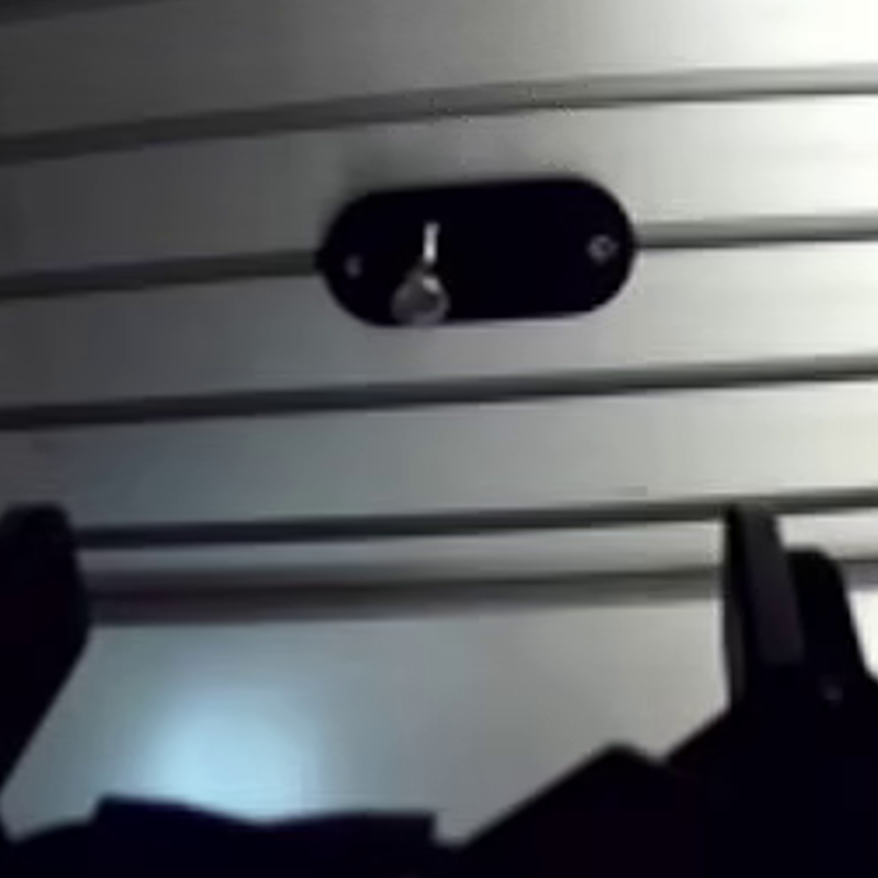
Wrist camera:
**Question:** Where the small round metallic bolt seen at (421, 302) currently is, that's where the black oval fixture seen at (487, 250) should go; what's the move in the camera's left/right, up/down and forward/back directions? (in centimetres) Count right and down and forward as positive.
**Answer:** -1.7, 1.9, -3.3

**Question:** Is the black oval fixture wider than 9 cm across? Reply YES or NO.
**Answer:** NO

